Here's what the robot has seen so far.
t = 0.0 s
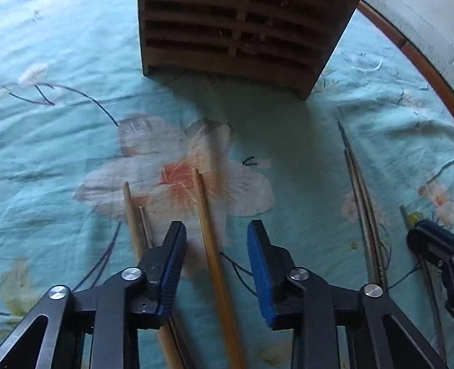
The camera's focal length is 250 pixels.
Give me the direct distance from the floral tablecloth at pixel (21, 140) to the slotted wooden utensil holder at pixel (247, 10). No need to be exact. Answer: 176 millimeters or so.
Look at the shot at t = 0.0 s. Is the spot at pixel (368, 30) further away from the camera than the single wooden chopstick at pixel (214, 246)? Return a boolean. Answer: true
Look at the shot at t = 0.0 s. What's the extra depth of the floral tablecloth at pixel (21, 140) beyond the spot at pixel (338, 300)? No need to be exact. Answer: 56 millimeters farther.
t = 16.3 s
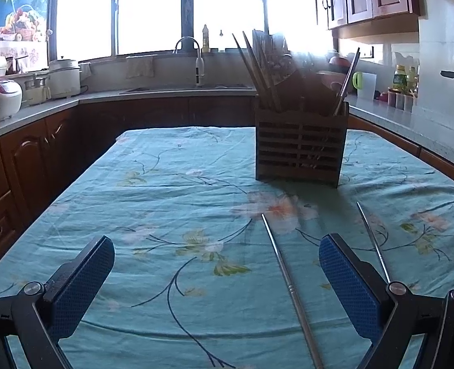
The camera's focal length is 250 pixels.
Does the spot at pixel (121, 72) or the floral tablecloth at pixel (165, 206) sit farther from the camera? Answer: The more distant is the spot at pixel (121, 72).
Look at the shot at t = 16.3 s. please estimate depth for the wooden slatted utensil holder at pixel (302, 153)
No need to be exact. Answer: It's roughly 380 millimeters from the lens.
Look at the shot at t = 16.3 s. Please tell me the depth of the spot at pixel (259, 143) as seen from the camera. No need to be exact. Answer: It's roughly 393 millimeters from the lens.
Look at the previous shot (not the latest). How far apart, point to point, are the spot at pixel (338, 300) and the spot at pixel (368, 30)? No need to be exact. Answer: Close to 475 millimeters.
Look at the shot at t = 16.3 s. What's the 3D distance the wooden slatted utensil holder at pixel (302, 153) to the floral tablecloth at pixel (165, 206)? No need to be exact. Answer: Somewhere around 220 millimeters.
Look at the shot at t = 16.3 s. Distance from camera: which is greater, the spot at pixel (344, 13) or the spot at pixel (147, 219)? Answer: Farther: the spot at pixel (344, 13)
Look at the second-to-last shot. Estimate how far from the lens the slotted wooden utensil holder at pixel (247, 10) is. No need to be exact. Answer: Looks like 132 millimeters.
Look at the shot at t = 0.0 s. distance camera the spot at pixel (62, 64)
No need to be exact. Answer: Roughly 168 millimeters from the viewpoint.
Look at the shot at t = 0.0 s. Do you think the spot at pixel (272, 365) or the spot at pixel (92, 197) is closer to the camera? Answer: The spot at pixel (272, 365) sits closer.
